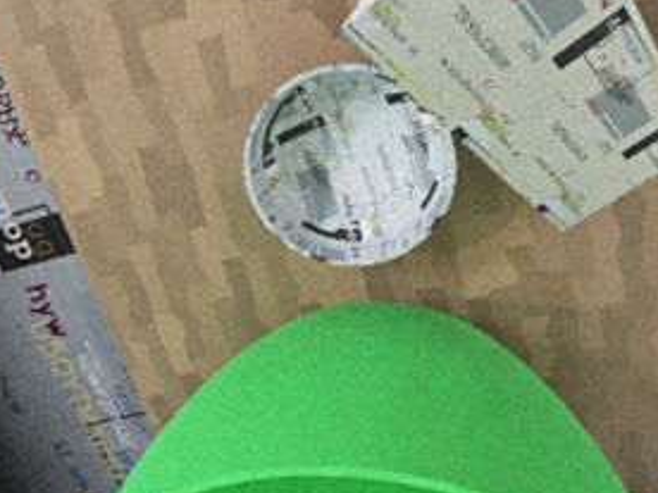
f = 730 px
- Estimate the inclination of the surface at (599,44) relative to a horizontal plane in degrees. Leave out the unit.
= 38
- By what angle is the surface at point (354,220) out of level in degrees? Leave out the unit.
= 44
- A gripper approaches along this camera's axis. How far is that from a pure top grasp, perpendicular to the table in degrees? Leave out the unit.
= 27
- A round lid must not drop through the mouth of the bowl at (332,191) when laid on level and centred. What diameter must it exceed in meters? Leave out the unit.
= 0.089
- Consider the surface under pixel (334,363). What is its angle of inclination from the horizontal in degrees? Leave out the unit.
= 82
